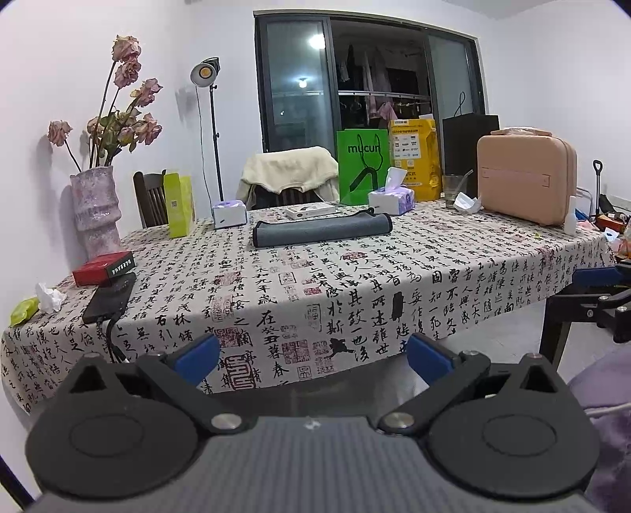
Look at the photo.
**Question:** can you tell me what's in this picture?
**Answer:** a table with a patterned cloth holds a vase of flowers, tissue packs, green and yellow bags, a dark rolled-up item and a pink case, with a robot gripper in the foreground.

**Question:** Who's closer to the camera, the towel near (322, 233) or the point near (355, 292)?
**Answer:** the point near (355, 292)

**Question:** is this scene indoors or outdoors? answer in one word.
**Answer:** indoors

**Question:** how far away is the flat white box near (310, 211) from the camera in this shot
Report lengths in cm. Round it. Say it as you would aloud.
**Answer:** eighty-seven centimetres

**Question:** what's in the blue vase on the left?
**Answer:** the vase is actually a pale purplish colour, and it holds dusky pink flowers on tall stems.

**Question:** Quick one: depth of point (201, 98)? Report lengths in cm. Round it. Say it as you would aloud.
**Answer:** one hundred eighty-four centimetres

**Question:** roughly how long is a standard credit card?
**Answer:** a standard credit card is about 8.6 centimetres long.

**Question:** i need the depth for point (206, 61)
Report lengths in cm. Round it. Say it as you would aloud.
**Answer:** one hundred sixty-four centimetres

